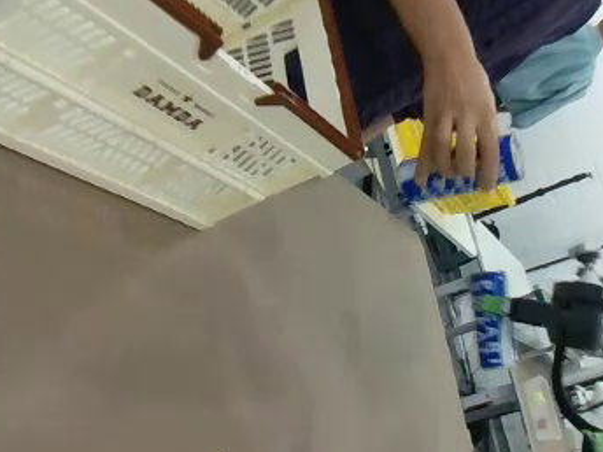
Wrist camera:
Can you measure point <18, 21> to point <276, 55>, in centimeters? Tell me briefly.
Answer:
38.6 centimeters
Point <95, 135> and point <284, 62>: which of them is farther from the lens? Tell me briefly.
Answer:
Point <284, 62>.
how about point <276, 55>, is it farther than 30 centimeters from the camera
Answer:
Yes.
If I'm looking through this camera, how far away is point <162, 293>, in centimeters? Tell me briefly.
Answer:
Around 61.6 centimeters.
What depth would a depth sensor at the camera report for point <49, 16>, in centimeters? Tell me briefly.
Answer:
That's 38.6 centimeters.
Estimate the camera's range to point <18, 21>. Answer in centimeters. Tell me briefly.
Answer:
Close to 38.2 centimeters.
